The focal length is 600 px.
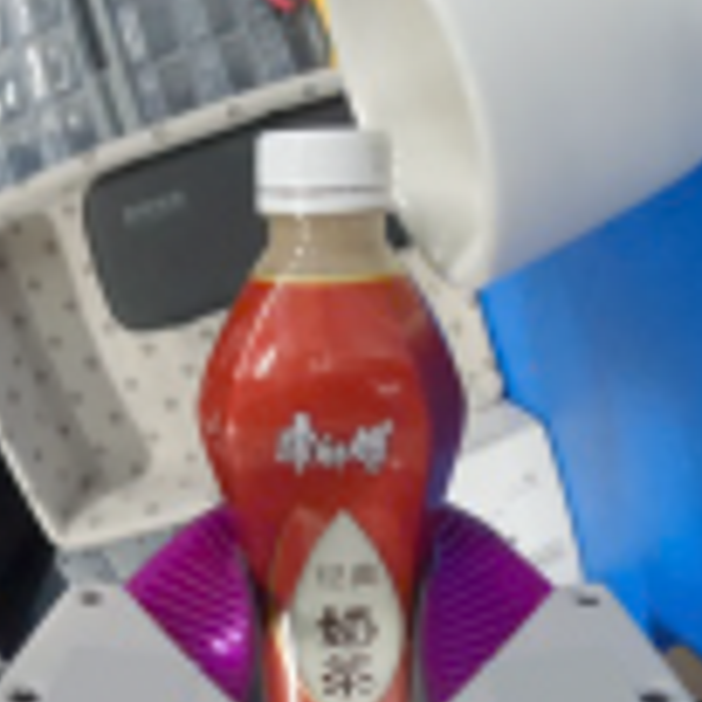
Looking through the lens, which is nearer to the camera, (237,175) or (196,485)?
(237,175)

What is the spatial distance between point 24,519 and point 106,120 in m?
0.41

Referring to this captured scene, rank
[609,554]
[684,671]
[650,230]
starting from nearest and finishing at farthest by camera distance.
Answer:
[650,230], [684,671], [609,554]

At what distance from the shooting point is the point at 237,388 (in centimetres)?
10.0

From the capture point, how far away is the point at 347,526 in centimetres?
10.7

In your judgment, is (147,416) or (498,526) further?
(147,416)

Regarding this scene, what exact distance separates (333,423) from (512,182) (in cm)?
5.0

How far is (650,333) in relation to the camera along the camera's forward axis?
0.21 meters

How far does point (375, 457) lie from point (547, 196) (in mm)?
55

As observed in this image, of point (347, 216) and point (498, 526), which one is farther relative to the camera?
point (498, 526)

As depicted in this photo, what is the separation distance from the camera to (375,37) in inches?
5.86

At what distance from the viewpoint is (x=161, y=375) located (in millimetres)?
458

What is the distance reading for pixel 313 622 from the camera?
0.11 metres

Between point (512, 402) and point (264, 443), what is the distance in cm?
34.8

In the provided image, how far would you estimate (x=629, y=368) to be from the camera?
0.793 ft

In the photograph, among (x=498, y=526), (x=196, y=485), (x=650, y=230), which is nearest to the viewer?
(x=650, y=230)

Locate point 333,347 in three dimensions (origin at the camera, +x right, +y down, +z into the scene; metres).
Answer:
(-0.003, 0.000, 0.098)

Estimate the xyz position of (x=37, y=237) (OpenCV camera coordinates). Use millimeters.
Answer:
(-244, -81, 417)

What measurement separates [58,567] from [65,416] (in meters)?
0.35

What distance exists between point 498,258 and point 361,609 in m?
0.07

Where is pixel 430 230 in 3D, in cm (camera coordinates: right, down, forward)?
(2.2, -3.2, 16.0)

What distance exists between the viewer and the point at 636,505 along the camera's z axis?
0.916 feet

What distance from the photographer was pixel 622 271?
0.22 m
